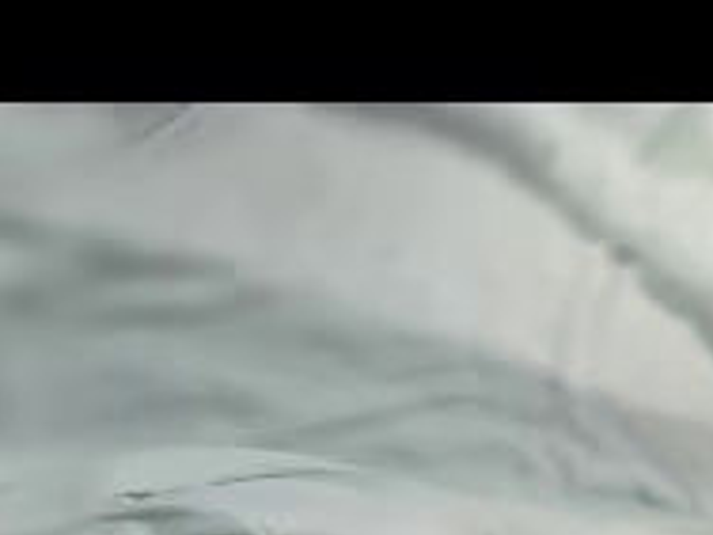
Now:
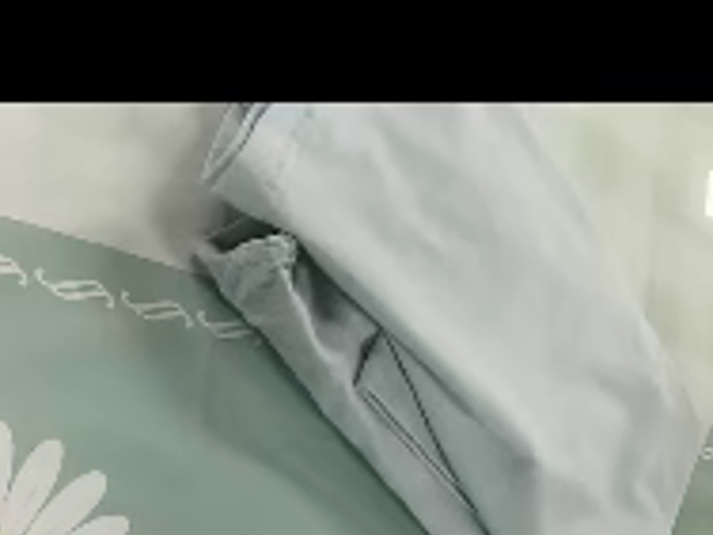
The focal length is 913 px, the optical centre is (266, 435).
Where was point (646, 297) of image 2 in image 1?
out of view
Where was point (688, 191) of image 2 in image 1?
out of view
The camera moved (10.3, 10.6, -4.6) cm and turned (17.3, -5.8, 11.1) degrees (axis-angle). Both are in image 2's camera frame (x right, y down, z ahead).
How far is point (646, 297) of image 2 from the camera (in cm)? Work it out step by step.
Match in image 1: out of view, so can't triangulate
Depth by eye ≈ 55.3 cm
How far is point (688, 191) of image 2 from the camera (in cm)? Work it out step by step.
Match in image 1: out of view, so can't triangulate
Depth by eye ≈ 58.3 cm
